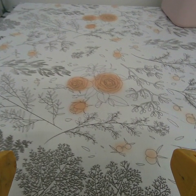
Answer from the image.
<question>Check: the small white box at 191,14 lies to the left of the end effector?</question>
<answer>no</answer>
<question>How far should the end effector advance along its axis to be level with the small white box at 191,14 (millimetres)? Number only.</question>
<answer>265</answer>
